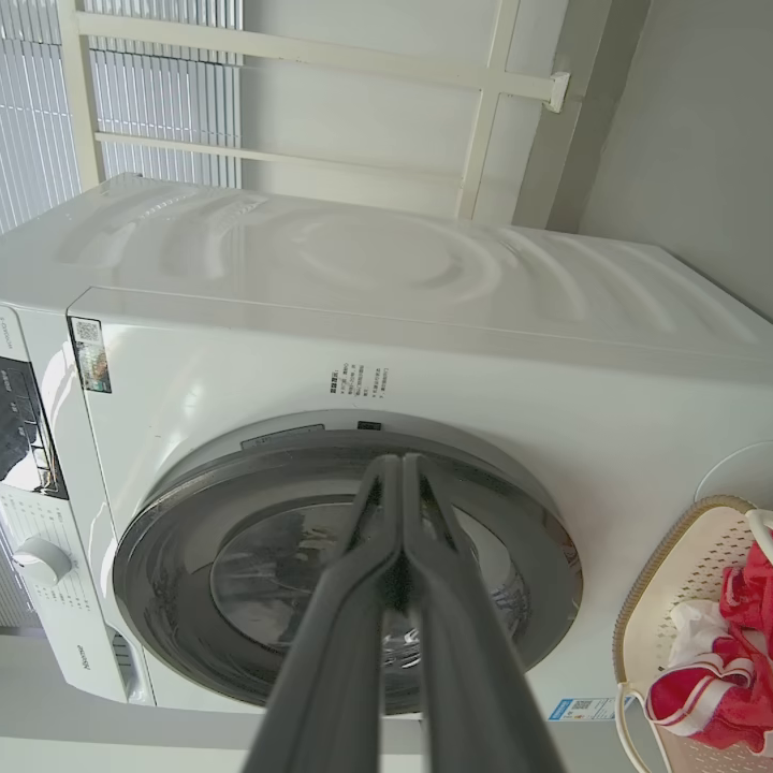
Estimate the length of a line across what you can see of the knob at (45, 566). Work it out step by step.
Physical size ≈ 5.6 cm
Edges: (22, 543), (59, 580)
Size in pixels = sqrt((59 - 22)^2 + (580 - 543)^2) = 52 px
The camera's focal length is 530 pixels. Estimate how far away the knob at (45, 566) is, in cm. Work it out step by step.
Distance from the camera = focal length * physical size / size in pixels = 530 * 5.6 / 52 = 57.1 cm
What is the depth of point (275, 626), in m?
0.617
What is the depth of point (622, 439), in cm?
46.8
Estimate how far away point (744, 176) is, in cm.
64.7
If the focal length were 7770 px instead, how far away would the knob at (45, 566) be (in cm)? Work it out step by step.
Distance from the camera = focal length * physical size / size in pixels = 7770 * 5.6 / 52 = 836.8 cm
